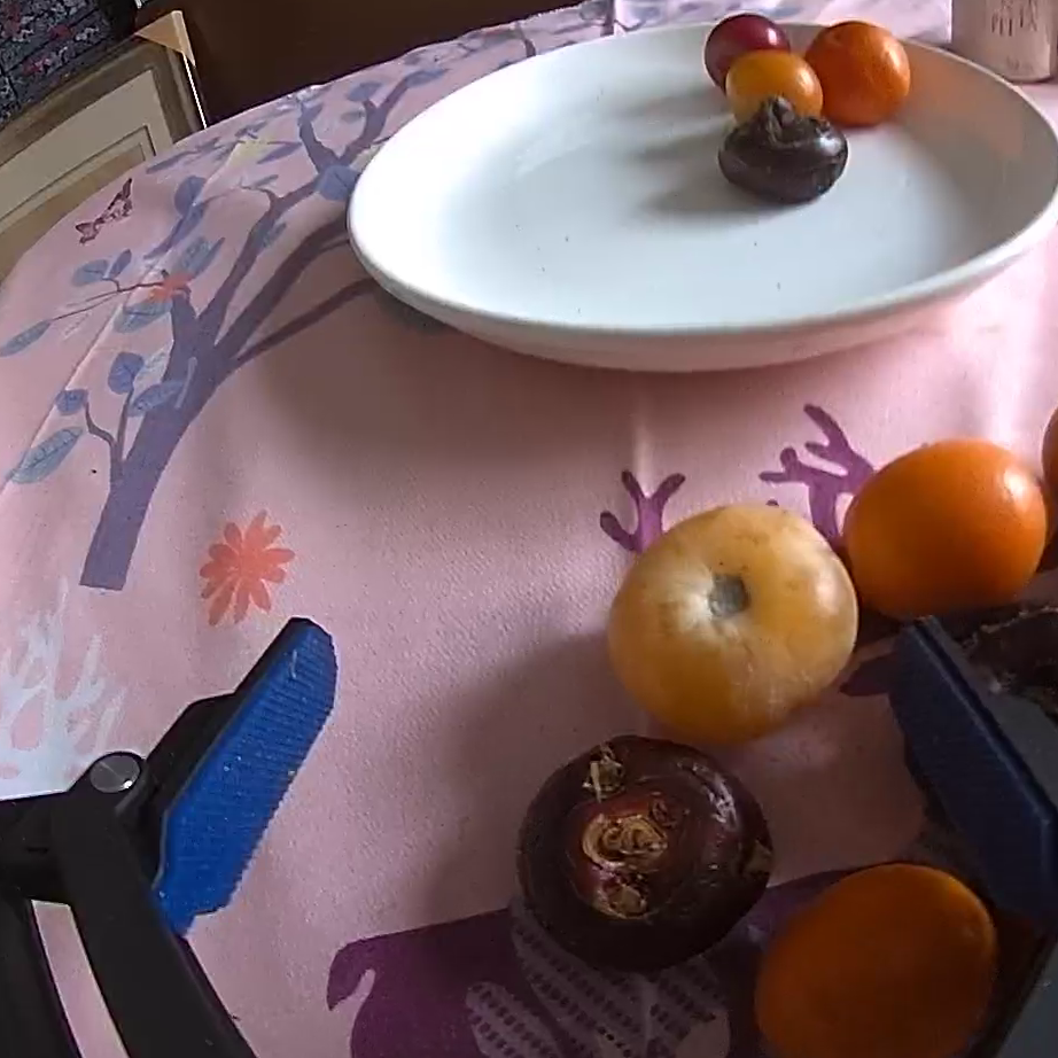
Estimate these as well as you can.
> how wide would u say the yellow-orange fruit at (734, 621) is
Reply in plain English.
That'd be about 4.2 centimeters.
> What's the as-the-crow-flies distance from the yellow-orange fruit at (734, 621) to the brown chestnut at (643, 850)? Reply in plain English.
It's about 3.9 centimeters.
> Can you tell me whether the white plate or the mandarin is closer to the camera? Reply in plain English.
Looks like the white plate.
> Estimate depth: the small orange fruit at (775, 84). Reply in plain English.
Roughly 23.9 centimeters from the viewpoint.
